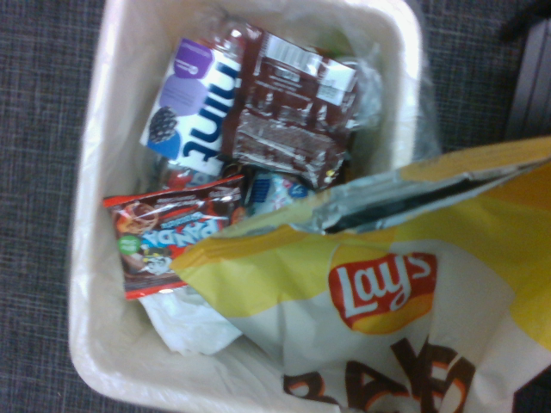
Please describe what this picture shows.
The picture shows a pale, lined bin on a dark grey textured floor, containing assorted wrappers and packaging, with a yellow and white Lay's bag in the foreground partly covering it.
Between the bin seen at <91, 258> and the spot at <414, 78>, what's the distance? No need to be exact.
About 10in.
am i right that the spot at <126, 320> is further from camera than the spot at <110, 119>
Write 1 for yes and 0 for no.
1
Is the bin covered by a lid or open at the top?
The bin is open at the top.
Please tell me the depth of the bin seen at <91, 258> as seen from the camera. No need to be exact.
About 14in.
